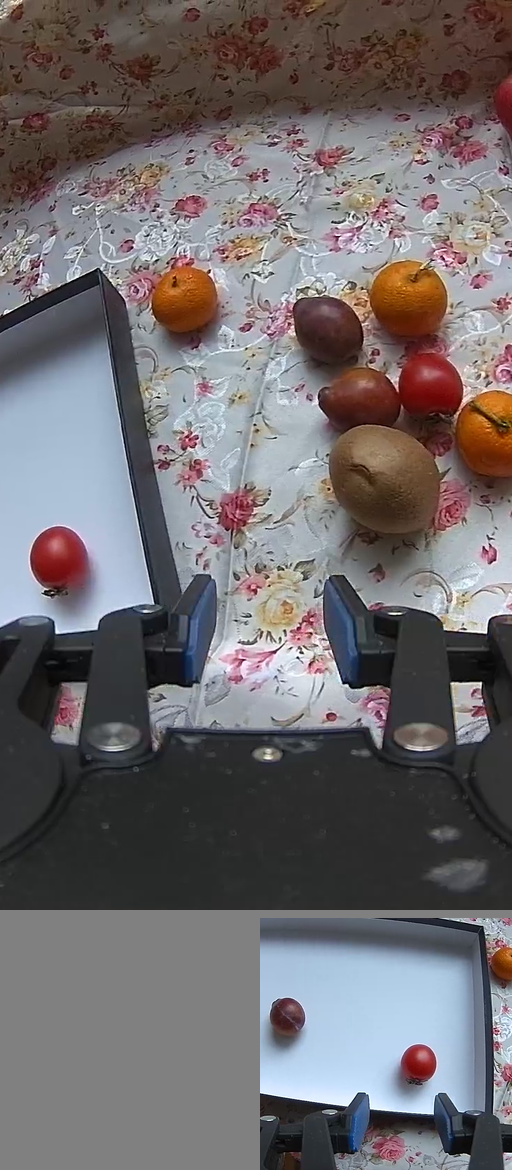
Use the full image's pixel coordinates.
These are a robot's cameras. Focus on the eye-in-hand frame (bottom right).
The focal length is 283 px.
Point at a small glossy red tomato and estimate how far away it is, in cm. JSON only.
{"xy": [418, 1062], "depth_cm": 25.7}
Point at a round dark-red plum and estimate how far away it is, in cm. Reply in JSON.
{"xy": [287, 1016], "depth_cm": 25.7}
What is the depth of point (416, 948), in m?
0.330
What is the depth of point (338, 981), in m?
0.306
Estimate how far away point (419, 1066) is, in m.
0.257
